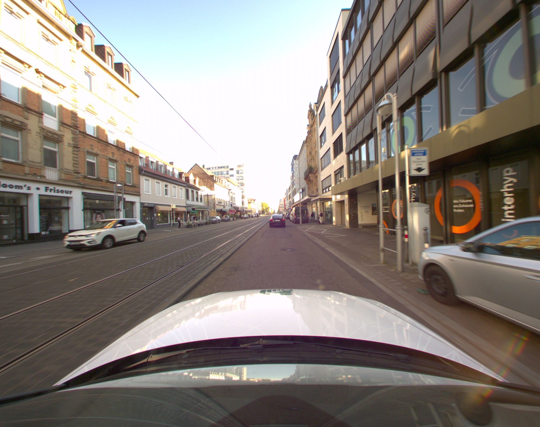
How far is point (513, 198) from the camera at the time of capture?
631cm

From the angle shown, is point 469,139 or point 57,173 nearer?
point 469,139

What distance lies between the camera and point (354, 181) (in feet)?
42.4

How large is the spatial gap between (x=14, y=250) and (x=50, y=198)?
20.4 feet

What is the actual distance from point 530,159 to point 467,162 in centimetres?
142

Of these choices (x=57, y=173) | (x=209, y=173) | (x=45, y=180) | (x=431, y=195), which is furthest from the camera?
(x=209, y=173)

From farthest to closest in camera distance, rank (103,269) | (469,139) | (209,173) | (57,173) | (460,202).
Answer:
1. (209,173)
2. (57,173)
3. (460,202)
4. (103,269)
5. (469,139)

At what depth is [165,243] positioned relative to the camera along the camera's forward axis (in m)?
10.9

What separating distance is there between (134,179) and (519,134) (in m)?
29.3

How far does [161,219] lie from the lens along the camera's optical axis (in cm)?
3226

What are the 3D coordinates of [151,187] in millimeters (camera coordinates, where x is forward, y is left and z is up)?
(27080, 16358, 3259)

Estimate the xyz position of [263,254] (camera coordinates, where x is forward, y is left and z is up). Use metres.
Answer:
(7.44, 0.39, -1.54)

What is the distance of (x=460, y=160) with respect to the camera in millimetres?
6655

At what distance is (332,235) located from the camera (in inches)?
492

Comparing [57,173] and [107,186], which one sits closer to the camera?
[57,173]

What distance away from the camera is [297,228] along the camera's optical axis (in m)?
20.3

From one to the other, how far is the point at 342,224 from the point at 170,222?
26.6 meters

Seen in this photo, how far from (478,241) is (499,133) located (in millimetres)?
3475

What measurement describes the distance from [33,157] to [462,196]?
2453cm

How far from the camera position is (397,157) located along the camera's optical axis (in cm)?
498

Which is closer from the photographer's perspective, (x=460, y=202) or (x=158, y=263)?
(x=158, y=263)

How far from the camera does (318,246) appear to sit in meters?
9.04

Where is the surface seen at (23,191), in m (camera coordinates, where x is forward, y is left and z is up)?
(13.16, 16.32, 1.32)
